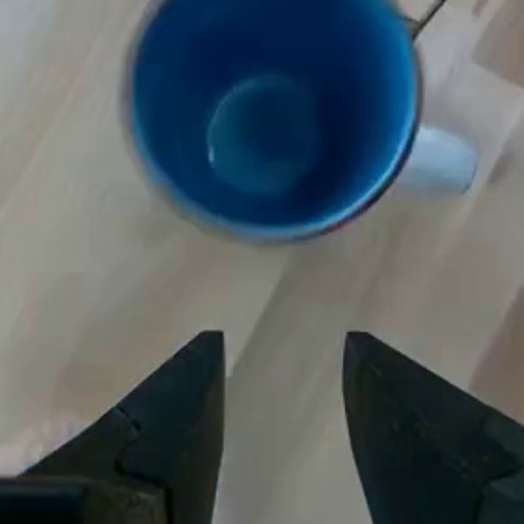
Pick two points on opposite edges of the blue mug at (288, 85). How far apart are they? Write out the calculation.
True span ≈ 8.6 cm
Edge pixels: (131, 133), (413, 48)
Span in pixels = √((413 - 131)² + (133 - 48)²) = 295 px
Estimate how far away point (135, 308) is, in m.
0.279
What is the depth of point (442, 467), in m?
0.068
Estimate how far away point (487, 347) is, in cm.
31.8
